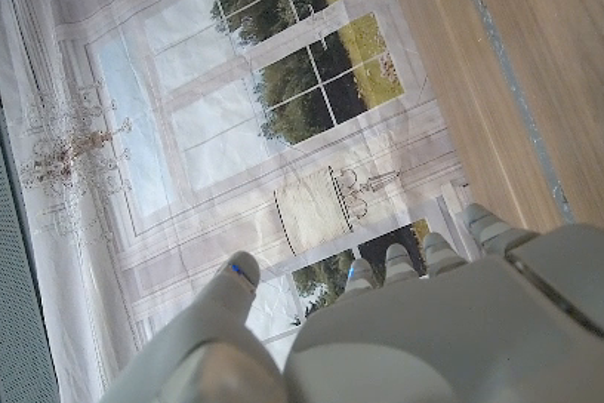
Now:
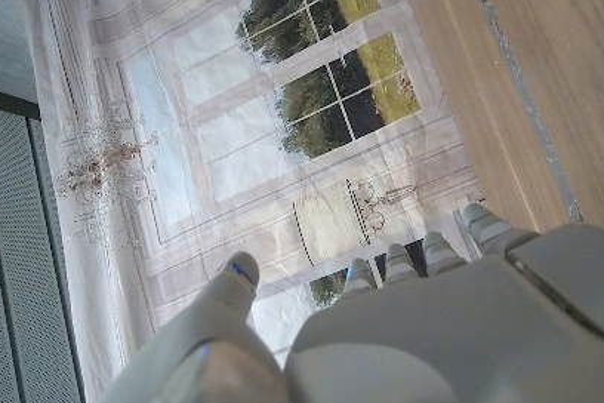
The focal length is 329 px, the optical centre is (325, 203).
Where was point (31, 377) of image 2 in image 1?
[6, 376]
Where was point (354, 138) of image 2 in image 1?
[336, 123]
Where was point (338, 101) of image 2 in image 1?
[319, 85]
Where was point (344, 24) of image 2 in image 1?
[324, 4]
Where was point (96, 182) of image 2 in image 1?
[66, 173]
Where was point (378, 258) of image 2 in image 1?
[361, 246]
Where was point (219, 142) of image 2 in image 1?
[196, 129]
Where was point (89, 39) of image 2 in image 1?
[53, 19]
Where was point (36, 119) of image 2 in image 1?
[0, 106]
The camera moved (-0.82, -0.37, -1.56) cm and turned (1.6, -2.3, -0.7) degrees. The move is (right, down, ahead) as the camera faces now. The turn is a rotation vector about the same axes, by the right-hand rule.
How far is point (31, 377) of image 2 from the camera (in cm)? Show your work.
In image 1: (6, 376)
Lens distortion: small, but non-square pixels can throw off triangulation
Depth ≈ 117.8 cm
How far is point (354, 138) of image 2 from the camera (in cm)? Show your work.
In image 1: (336, 123)
Lens distortion: small, but non-square pixels can throw off triangulation
Depth ≈ 58.6 cm
